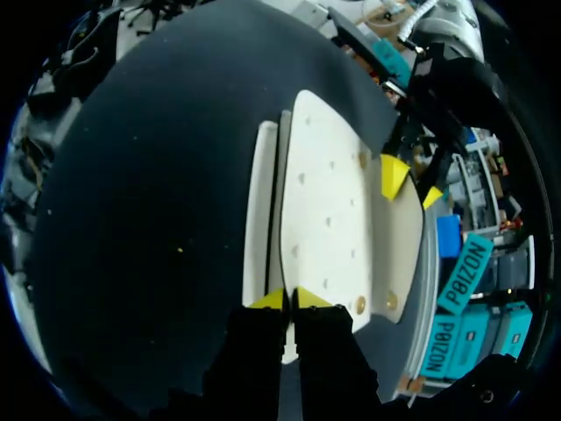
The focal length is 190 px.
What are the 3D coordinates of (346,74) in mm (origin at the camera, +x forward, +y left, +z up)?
(333, -137, 346)

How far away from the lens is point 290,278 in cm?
10.8

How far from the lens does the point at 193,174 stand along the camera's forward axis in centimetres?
12.5

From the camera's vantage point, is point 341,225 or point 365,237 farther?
point 365,237

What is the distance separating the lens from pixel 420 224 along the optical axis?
135 millimetres

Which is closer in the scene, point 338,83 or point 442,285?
point 338,83

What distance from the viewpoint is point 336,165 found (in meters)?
0.15

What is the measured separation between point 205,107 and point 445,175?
0.821 feet

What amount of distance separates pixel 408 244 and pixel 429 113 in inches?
5.03

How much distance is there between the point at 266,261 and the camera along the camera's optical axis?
150 mm

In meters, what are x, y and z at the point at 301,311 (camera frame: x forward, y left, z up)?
(0.076, -0.006, -0.042)

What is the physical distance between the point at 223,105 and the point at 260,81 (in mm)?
72

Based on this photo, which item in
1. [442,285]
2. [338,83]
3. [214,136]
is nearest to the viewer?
[214,136]

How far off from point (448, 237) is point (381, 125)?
0.61 m

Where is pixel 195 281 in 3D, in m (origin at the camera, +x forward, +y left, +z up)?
(0.115, 0.067, -0.045)

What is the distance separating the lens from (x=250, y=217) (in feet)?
0.49

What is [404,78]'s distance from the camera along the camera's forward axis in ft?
2.76

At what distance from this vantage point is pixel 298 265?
113 millimetres

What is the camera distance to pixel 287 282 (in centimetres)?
10.6

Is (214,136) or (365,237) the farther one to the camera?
(365,237)

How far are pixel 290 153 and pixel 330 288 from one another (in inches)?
3.96

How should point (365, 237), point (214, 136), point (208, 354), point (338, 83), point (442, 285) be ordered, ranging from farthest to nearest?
1. point (442, 285)
2. point (338, 83)
3. point (365, 237)
4. point (214, 136)
5. point (208, 354)
